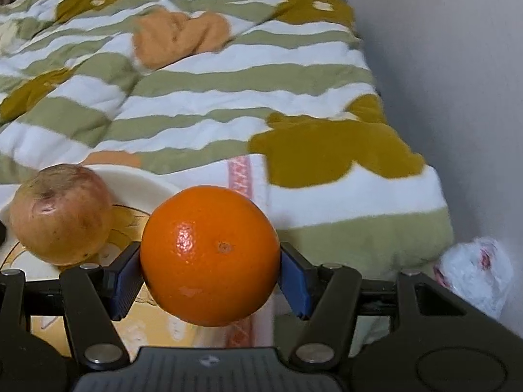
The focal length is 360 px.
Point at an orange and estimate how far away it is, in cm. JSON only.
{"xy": [209, 246], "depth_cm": 11.5}
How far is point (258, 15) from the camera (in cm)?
80.8
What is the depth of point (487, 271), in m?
0.45
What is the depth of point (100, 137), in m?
0.61
